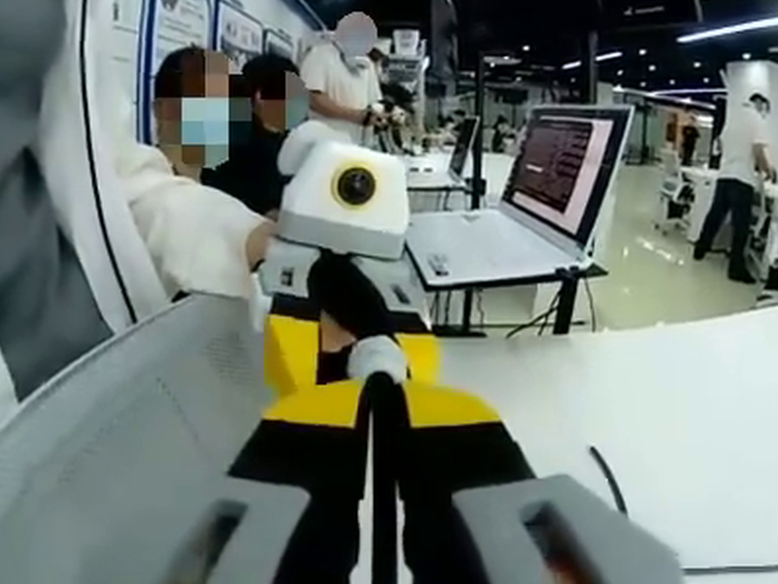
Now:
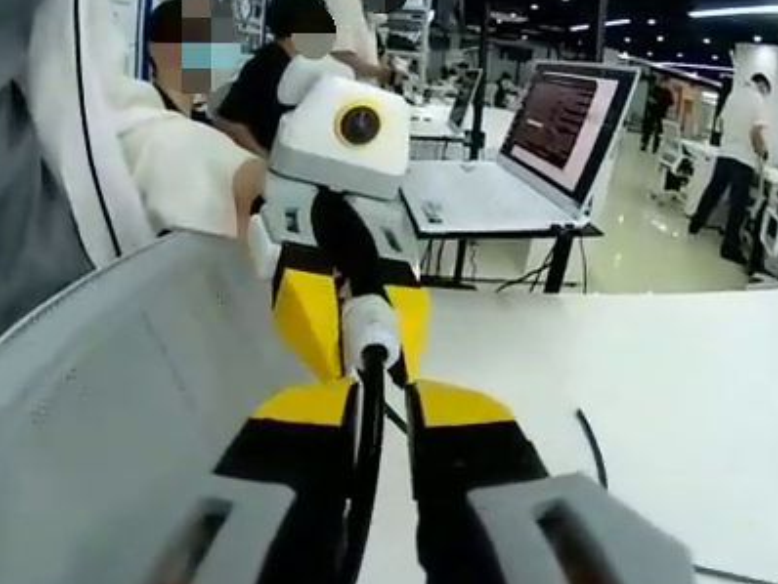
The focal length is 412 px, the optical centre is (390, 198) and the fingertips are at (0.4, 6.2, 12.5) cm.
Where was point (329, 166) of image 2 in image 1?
[330, 229]
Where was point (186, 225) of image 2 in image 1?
[201, 288]
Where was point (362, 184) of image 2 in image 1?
[365, 245]
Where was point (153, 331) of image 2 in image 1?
[170, 391]
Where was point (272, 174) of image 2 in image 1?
[276, 239]
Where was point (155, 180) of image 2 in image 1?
[168, 245]
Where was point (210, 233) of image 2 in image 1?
[224, 295]
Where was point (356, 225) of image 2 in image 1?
[364, 284]
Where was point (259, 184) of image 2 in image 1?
[263, 247]
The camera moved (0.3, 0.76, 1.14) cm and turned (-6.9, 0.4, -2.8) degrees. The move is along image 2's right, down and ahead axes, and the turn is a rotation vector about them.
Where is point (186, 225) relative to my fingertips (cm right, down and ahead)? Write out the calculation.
Match in image 1: (201, 288)
Lens distortion: significant, but it mostly cancels in the depth
Corrected for the turn = (201, 288) rotated by (6.9, -0.4, 2.8) degrees = (198, 228)
Parallax in x = 198 - 186 = 12 px
Pixels from centre = 198 - 390 = -192 px
Depth = (focal length * move right - pixels from centre * move ahead) / parallax = (412 * 0.3 - (-192) * 1.14) / 12 = (123.6 - (-218.88)) / 12 = 342.48 / 12 = 28.5 cm
Right of the camera ~ -15.4 cm
Down from the camera ~ 2.1 cm
Offset = (right, down, depth) - fingertips = (-15.4, 2.1, 28.5) - (0.4, 6.2, 12.5) = (-15.8, -4.1, 16.0) cm
Between the fingers? no
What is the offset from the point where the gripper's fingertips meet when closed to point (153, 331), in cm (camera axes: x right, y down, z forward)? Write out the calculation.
Match in image 1: (170, 391)
Lens distortion: too large to triangulate
Estimated depth ~ 22.6 cm
Right of the camera ~ -15.4 cm
Down from the camera ~ 8.7 cm
Offset = (right, down, depth) - fingertips = (-15.4, 8.7, 22.6) - (0.4, 6.2, 12.5) = (-15.8, 2.5, 10.1) cm
Between the fingers? no
